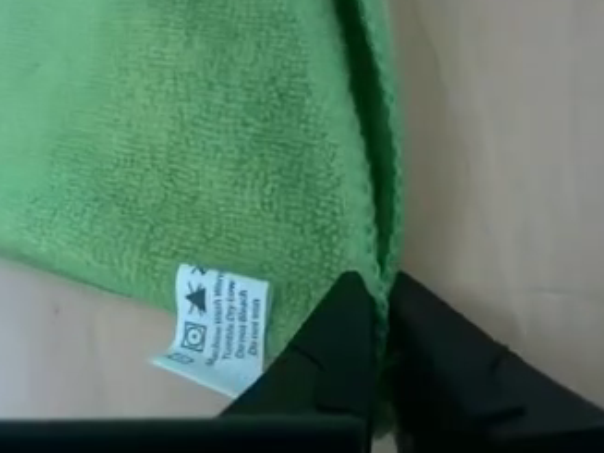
Estimate the camera's range to point (67,281).
[A] 0.15 meters
[B] 0.27 meters
[C] 0.49 meters
[D] 0.89 meters

A

Compute the depth of point (71,217) in camera coordinates.
[A] 0.08 meters
[B] 0.27 meters
[C] 0.15 meters

C

Along the viewing direction, how far away is point (28,378)?
[A] 0.09 meters
[B] 0.15 meters

B

Compare point (87,58) with point (436,0): which one is closer to the camera?
[A] point (436,0)
[B] point (87,58)

A

What is the depth value of point (366,163)?
[A] 0.12 meters
[B] 0.24 meters
[C] 0.06 meters
[D] 0.03 meters

A

